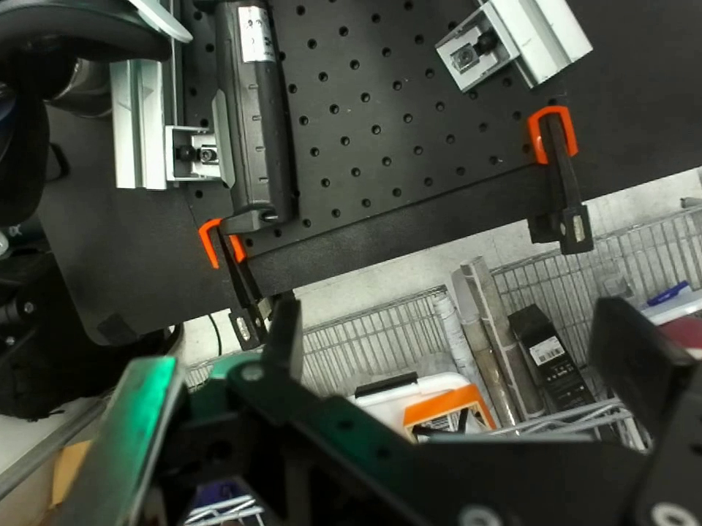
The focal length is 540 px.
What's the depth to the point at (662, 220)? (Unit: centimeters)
Approx. 103.9 centimetres
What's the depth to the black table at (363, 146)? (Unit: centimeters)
Approx. 41.7 centimetres
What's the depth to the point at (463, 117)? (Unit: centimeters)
Approx. 40.3 centimetres
